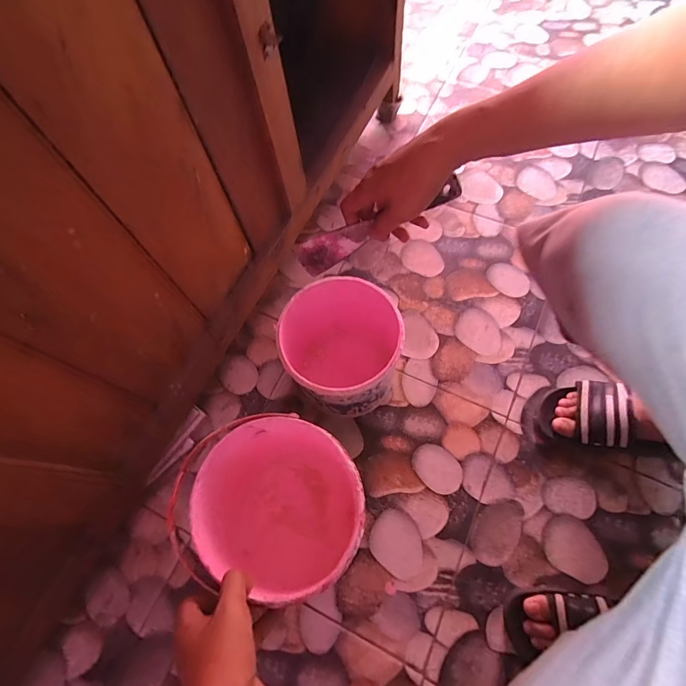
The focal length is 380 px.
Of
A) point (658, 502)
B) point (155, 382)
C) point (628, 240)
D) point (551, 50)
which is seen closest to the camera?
point (628, 240)

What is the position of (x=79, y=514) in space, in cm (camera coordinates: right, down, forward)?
(-32.4, 21.1, 47.3)

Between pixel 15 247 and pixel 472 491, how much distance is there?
2.141ft

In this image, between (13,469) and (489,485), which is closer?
(13,469)

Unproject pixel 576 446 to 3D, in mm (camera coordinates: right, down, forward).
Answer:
(386, 171, 636)

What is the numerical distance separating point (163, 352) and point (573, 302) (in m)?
0.493

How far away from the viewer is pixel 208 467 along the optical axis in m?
0.412

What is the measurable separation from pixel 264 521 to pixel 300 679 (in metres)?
0.227

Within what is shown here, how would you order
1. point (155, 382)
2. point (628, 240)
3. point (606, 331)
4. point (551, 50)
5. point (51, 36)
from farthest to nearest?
point (551, 50) → point (155, 382) → point (606, 331) → point (628, 240) → point (51, 36)

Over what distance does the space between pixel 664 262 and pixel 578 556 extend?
1.577ft

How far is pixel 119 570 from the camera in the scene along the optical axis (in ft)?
1.958

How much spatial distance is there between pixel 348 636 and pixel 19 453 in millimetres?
491

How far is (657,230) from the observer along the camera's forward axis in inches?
12.61

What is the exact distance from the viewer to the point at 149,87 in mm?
363

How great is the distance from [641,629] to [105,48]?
63.8cm

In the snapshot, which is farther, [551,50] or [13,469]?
[551,50]

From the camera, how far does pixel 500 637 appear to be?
1.802 ft

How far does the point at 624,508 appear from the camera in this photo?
0.604 m

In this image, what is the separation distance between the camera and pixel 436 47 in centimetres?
103.6

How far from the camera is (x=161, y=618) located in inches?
22.81

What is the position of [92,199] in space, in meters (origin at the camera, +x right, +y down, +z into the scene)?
(-0.227, -0.130, 0.348)

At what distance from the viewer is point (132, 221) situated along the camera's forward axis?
0.396 m

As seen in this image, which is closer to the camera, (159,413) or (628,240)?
(628,240)
